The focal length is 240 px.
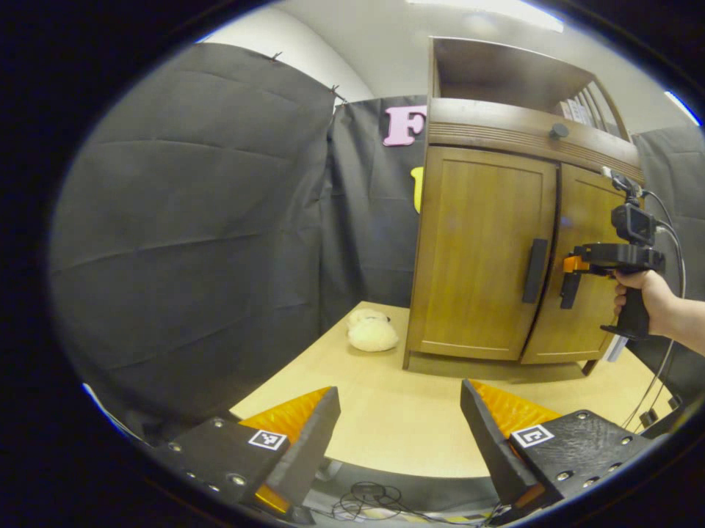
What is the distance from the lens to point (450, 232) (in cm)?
35.2

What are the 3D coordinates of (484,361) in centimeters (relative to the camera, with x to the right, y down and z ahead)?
(33.6, 29.7, 49.6)

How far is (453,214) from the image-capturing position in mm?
343

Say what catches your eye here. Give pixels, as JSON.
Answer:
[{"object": "wooden table", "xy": [399, 418]}, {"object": "cable", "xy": [682, 271]}, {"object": "shoe cabinet", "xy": [509, 242]}, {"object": "pale plush toy", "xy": [371, 333]}]

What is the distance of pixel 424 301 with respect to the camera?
401 mm

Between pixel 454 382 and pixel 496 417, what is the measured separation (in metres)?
0.473

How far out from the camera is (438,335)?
0.409 meters

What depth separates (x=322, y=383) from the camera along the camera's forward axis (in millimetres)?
485

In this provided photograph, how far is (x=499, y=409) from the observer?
7.7 centimetres

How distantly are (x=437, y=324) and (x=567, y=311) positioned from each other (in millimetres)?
269

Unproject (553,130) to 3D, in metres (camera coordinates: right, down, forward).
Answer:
(0.332, -0.273, 0.227)

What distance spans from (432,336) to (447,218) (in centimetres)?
25.3

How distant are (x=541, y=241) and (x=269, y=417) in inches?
16.54

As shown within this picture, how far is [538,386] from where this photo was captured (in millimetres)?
352

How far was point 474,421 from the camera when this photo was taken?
0.082 m
